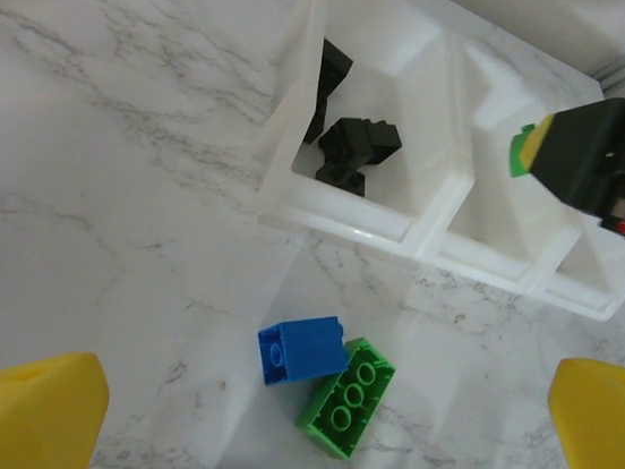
How much distance separates the camera from the tray at (359,229)?
(A) 575 millimeters
(B) 2254 millimeters
(C) 290 millimeters
(D) 1138 millimeters
(C) 290 millimeters

Check if the spot at pixel (215,163) is closer to camera than the spot at pixel (366,87).
(A) No
(B) Yes
(B) Yes

How far is the spot at pixel (36,382) to the tray at (359,229)?
(A) 230 millimeters
(B) 331 millimeters
(C) 160 millimeters
(A) 230 millimeters

Less than 200 millimeters from the camera: is that where the spot at pixel (480,287) is?
(A) Yes
(B) No
(B) No

I'd like the distance from the camera to the spot at pixel (52,172).
(A) 112 millimeters
(B) 240 millimeters
(B) 240 millimeters

